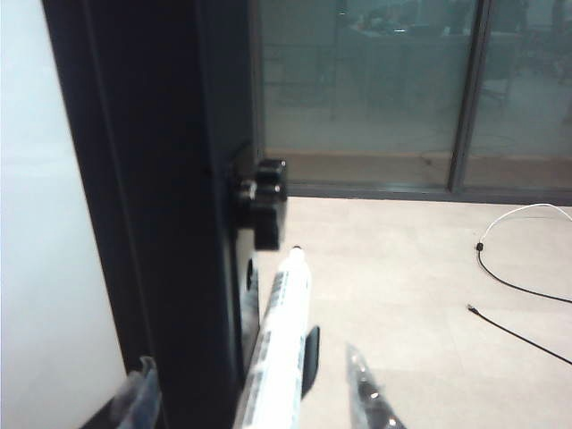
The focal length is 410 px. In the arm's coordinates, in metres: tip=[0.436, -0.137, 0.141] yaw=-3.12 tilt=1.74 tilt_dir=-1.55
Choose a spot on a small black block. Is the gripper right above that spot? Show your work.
Small black block: at (264, 201)
Going straight down, the gripper lands at: (253, 396)
Offset right in the image ≈ 0.002 m
Offset up in the image ≈ 0.010 m
Image right, in the arm's axes = (cos(yaw), sin(yaw)) = (cos(-3.12), sin(-3.12)) = (-1.000, -0.022)
Image up, in the arm's axes = (-sin(yaw), cos(yaw)) = (0.022, -1.000)
Move = offset right · image right + offset up · image up = 0.002 · (-1.000, -0.022) + 0.010 · (0.022, -1.000) = (-0.002, -0.010) m
Target = tip + move = (0.436, -0.137) + (-0.002, -0.010) = (0.434, -0.147) m
Length of the move = √((-0.002)² + (-0.010)²) = 0.010 m
Lined up (within 0.02 m)? 0.010 < 0.02, so yes
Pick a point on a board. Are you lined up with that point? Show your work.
Board: at (162, 206)
Going straight down, the gripper lands at: (253, 396)
Offset right in the image ≈ -0.017 m
Offset up in the image ≈ 0.000 m
Image right, in the arm's axes = (cos(yaw), sin(yaw)) = (cos(-3.12), sin(-3.12)) = (-1.000, -0.022)
Image up, in the arm's axes = (-sin(yaw), cos(yaw)) = (0.022, -1.000)
Move = offset right · image right + offset up · image up = -0.017 · (-1.000, -0.022) + 0.000 · (0.022, -1.000) = (0.017, 0.000) m
Target = tip + move = (0.436, -0.137) + (0.017, 0.000) = (0.453, -0.137) m
Length of the move = √(0.017² + 0.000²) = 0.017 m
Lined up (within 0.02 m)? 0.017 < 0.02, so yes
